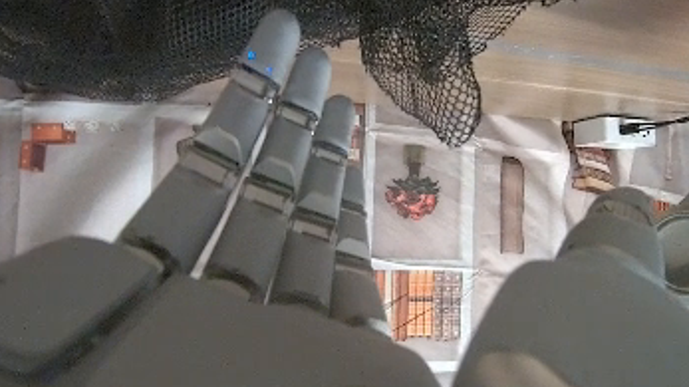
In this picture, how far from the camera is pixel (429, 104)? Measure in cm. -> About 20.1 centimetres.
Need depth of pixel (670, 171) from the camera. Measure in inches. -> About 36.0 inches.
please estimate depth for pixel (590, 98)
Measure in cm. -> About 66.8 centimetres.
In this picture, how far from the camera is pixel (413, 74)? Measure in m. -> About 0.204 metres.
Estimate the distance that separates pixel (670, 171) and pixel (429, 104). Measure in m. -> About 0.966 metres.
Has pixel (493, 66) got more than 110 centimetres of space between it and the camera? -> No.
